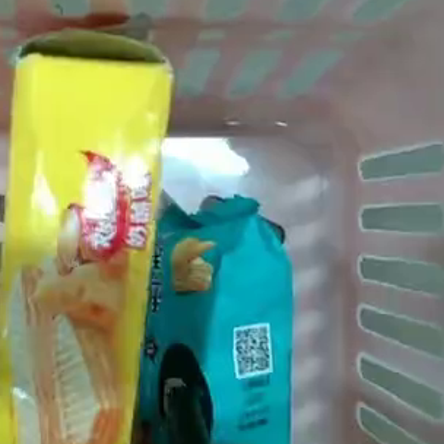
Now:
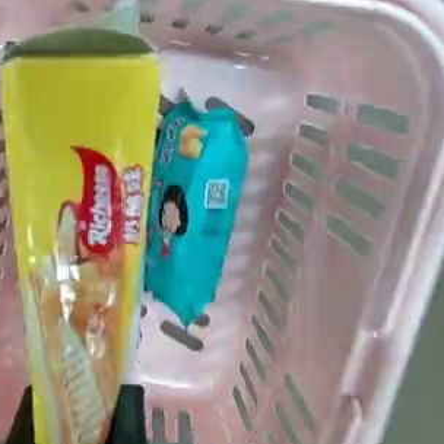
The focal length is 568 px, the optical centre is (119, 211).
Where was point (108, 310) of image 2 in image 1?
moved
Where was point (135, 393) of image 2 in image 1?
on the gripper
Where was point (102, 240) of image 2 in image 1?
moved
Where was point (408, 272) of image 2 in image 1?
out of view
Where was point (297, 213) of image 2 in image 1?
[405, 361]
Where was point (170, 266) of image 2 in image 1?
out of view
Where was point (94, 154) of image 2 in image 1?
moved
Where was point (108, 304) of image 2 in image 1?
moved
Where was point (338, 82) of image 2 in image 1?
[430, 112]
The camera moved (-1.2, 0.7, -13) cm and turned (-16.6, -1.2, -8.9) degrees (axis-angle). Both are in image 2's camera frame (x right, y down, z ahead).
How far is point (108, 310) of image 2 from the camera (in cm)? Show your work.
In image 1: it moved, so can't triangulate
Depth: about 11.7 cm
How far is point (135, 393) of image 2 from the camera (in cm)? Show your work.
In image 1: it moves with the camera, so can't triangulate
Depth: about 13.9 cm
